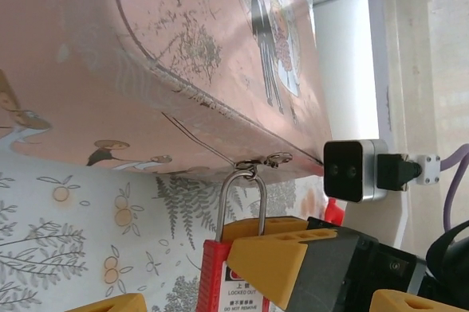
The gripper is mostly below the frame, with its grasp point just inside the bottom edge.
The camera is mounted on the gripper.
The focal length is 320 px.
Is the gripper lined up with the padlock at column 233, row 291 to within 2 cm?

no

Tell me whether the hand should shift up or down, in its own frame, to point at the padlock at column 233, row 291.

It's down.

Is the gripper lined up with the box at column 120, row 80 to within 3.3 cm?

no

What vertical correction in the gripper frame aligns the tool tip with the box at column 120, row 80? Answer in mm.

Move the gripper 62 mm up.

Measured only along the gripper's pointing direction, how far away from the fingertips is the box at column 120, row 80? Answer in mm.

I'd say 21 mm.

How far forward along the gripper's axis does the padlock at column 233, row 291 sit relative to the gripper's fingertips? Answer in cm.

About 6 cm.

